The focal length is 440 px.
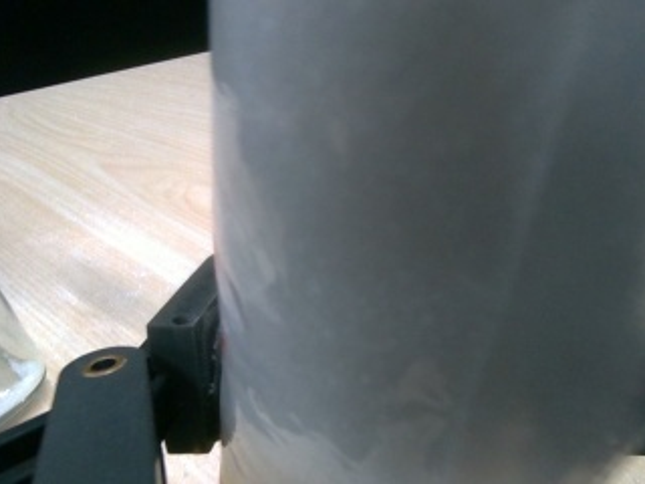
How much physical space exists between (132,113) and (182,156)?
127 millimetres

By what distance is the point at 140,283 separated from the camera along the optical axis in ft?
0.703

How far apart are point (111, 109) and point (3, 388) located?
34.8 cm

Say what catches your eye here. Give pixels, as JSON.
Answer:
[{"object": "pouch", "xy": [470, 243]}]

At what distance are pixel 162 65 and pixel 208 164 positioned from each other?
12.77 inches

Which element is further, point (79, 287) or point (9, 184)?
point (9, 184)

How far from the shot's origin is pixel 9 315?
154 millimetres

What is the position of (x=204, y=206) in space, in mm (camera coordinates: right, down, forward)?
(-70, -21, 268)

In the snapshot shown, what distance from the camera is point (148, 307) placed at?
0.200 metres

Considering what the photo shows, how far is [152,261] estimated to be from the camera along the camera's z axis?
0.750 feet

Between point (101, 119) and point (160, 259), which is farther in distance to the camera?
point (101, 119)

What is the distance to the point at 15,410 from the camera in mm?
155

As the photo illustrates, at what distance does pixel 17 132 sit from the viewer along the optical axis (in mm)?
404

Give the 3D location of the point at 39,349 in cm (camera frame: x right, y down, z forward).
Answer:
(-11.4, 4.4, 18.5)

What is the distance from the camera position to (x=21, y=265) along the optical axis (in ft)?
0.774

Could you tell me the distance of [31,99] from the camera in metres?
0.482
